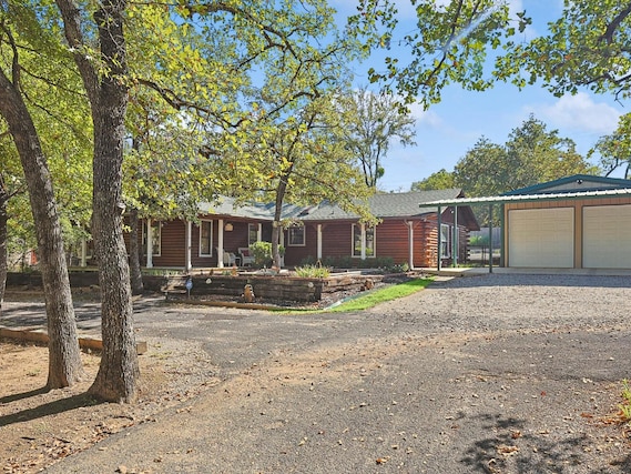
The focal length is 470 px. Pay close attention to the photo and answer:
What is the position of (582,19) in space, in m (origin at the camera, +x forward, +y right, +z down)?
(4.50, 2.59, -2.11)

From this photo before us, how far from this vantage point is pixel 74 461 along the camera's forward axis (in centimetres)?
370

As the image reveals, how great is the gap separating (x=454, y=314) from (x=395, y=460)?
720cm

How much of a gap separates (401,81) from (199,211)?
36.2ft

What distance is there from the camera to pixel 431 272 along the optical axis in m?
18.8

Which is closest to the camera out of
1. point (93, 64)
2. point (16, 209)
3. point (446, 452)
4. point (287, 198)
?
point (446, 452)

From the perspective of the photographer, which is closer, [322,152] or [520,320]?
[520,320]

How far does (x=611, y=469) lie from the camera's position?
3.08 meters

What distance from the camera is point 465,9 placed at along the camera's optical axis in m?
4.65

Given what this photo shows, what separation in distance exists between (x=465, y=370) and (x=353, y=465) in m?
2.54

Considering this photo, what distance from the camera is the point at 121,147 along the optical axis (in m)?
5.20

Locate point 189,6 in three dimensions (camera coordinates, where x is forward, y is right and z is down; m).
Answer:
(5.33, -1.43, -2.62)

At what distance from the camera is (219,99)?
6.22 metres

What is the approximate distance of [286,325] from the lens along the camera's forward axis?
30.4 feet

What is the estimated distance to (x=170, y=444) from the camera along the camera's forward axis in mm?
3879

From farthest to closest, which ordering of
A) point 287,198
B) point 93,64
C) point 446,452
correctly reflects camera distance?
point 287,198, point 93,64, point 446,452

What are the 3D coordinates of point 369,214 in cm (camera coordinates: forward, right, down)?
(1674, 195, -79)

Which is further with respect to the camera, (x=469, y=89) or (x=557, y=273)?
(x=557, y=273)

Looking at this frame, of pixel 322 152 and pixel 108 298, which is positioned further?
pixel 322 152

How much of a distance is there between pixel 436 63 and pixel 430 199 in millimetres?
18403

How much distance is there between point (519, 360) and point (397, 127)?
3854 cm

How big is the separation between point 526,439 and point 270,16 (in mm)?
5969

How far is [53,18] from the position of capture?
636 cm
